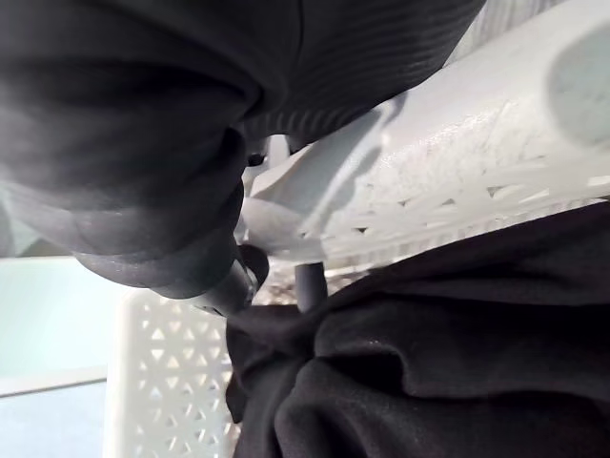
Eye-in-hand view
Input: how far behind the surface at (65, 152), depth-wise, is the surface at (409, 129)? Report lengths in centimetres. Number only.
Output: 3.1
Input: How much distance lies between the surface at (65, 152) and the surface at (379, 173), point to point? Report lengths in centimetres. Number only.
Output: 6.9
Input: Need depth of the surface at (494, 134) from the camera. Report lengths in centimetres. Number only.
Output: 6.4
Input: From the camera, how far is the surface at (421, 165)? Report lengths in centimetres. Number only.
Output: 7.5
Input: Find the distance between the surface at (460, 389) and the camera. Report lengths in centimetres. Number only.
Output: 7.9
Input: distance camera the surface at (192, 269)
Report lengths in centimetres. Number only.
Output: 7.3
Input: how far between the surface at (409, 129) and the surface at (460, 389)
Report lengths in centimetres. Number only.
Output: 7.1
